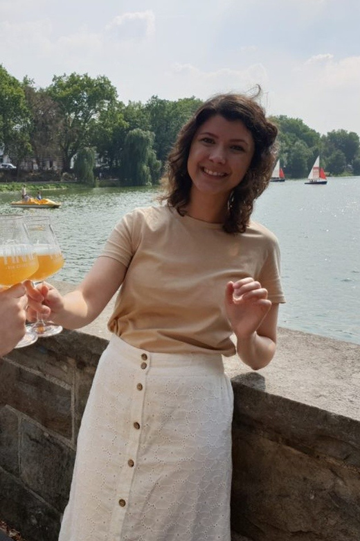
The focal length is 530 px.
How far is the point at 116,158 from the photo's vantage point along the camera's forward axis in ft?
179

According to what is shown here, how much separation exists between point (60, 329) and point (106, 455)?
1.97 feet

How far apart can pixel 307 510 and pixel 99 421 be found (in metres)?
0.60

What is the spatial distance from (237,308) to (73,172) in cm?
6027

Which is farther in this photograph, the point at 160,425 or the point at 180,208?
the point at 180,208

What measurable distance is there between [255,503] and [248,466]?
11 centimetres

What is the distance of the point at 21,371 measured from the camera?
2.11 metres

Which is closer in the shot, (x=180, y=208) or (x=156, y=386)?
(x=156, y=386)

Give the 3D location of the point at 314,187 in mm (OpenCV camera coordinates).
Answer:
(18527, -11383, 72375)

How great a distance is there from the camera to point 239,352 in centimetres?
146

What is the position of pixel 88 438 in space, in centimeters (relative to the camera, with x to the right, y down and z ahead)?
(-25, 46, 146)

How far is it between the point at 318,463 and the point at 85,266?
13571 mm

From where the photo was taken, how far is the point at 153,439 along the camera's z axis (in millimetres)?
1376

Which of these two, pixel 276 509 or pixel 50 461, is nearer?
pixel 276 509

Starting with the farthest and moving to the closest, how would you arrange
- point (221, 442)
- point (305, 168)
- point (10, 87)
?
point (305, 168) → point (10, 87) → point (221, 442)

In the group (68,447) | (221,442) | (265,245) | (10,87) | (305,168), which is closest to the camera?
(221,442)

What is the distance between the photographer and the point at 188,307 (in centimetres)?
146

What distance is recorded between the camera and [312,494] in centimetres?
136

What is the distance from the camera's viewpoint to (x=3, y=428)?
2.22m

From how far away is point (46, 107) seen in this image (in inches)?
2633

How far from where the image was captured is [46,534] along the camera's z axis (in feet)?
6.84

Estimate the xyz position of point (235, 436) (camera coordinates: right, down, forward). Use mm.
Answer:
(157, 473, 1502)

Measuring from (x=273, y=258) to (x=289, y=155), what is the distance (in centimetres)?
7434
